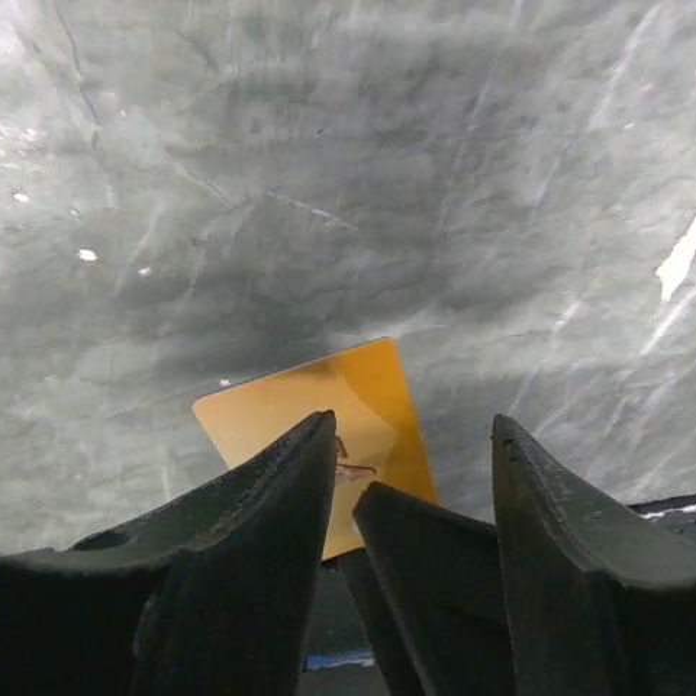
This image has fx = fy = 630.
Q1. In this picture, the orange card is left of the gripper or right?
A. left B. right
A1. A. left

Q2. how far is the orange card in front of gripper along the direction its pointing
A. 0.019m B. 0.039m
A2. A. 0.019m

